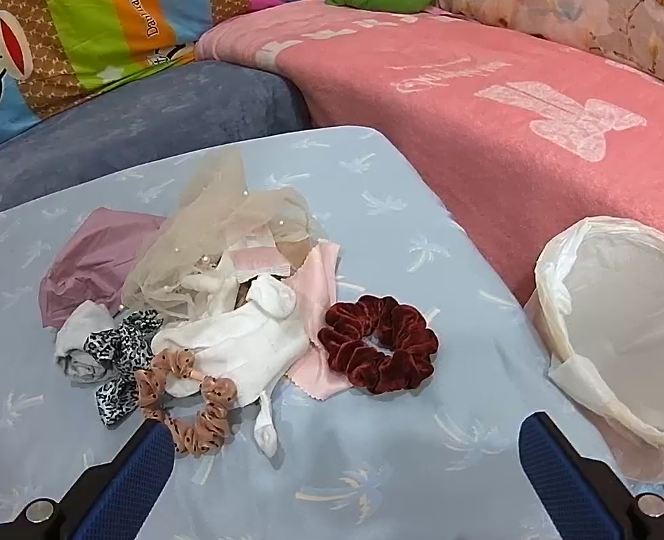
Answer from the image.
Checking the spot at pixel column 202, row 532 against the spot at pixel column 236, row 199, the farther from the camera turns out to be the spot at pixel column 236, row 199.
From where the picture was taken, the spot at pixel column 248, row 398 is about 25.0 cm away.
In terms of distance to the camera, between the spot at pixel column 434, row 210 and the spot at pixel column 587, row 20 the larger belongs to the spot at pixel column 587, row 20.
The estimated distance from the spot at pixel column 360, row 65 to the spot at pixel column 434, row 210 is 37.7 cm.
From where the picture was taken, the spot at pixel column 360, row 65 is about 65.8 cm away.
